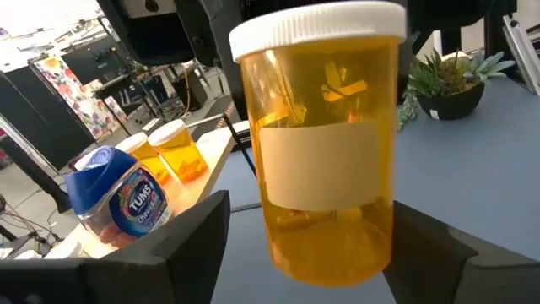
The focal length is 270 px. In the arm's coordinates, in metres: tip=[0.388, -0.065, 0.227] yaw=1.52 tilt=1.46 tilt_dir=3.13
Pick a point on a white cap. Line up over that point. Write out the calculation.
White cap: at (346, 19)
Where the gripper would land: (297, 202)
Error right in the picture ≈ 0.027 m
Error up in the picture ≈ -0.029 m (as if seen from straight overhead; perspective puts the point's pixel above the landing spot)
Picture right, in the arm's axes = (cos(yaw), sin(yaw)) = (cos(1.52), sin(1.52)) = (0.051, 0.999)
Picture up, in the arm's axes = (-sin(yaw), cos(yaw)) = (-0.999, 0.051)
Move = error right × picture right + error up × picture up = 0.027 × (0.051, 0.999) + (-0.029) × (-0.999, 0.051) = (0.030, 0.025) m
Goal = tip + move = (0.388, -0.065) + (0.030, 0.025) = (0.418, -0.040) m
Length of the move = √(0.030² + 0.025²) = 0.039 m
Already lined up (within 0.02 m)? 0.039 ≥ 0.02, so no
